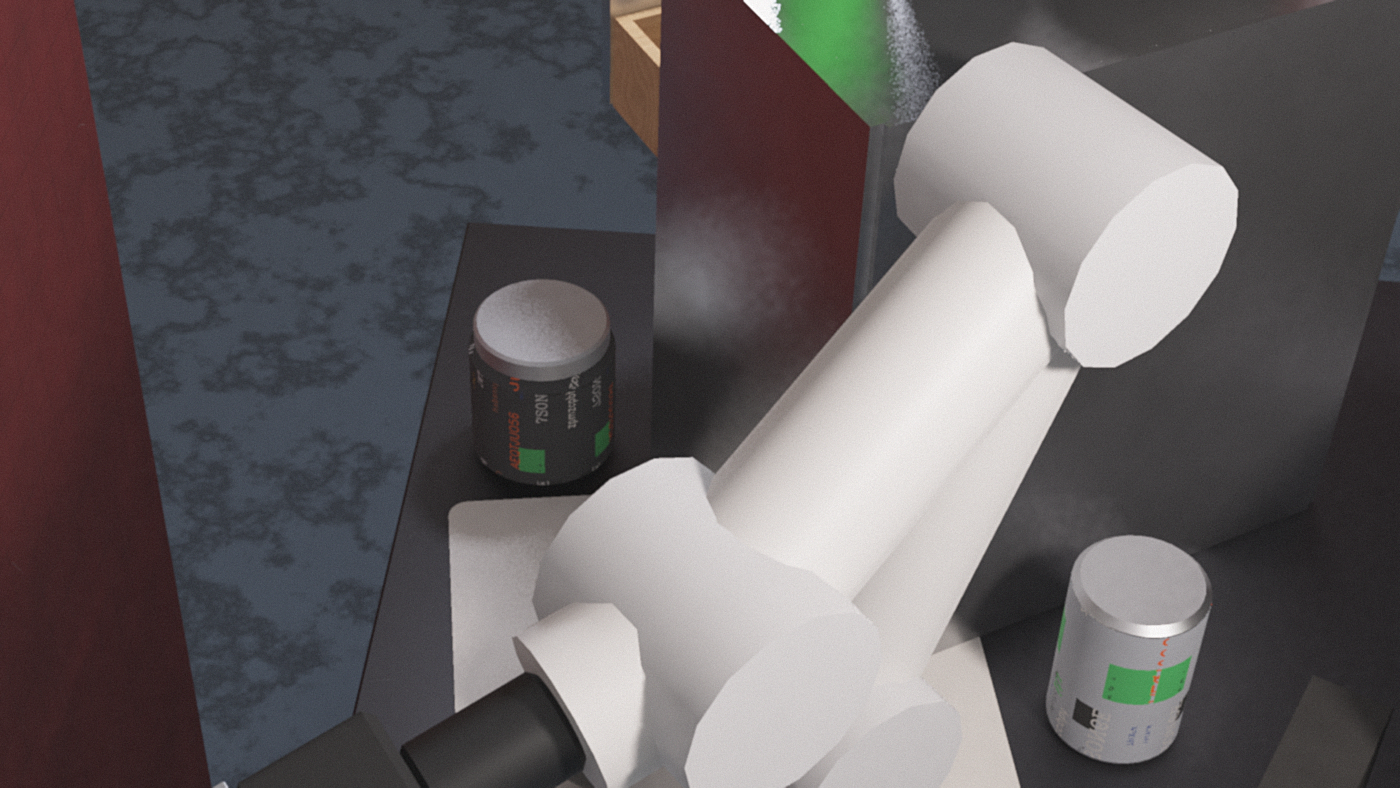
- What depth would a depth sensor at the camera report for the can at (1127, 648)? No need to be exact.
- 1.2 m
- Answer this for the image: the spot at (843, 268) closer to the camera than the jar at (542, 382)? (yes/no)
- yes
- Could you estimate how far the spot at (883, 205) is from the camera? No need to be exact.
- 1.0 m
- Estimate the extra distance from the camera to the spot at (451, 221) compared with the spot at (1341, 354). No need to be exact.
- 1.4 m
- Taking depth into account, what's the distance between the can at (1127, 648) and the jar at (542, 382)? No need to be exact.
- 0.4 m
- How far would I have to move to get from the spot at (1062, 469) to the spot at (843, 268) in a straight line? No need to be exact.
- 0.2 m
